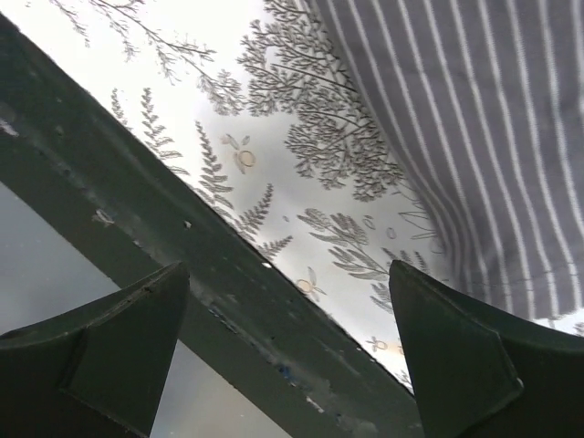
How much farther forward along the gripper's axis is the striped cloth @ column 471, row 86 than the fingertips?
Options: 3 cm | 5 cm
=> 3 cm
The striped cloth @ column 471, row 86 — left of the gripper or not?
Options: No | Yes
=> No
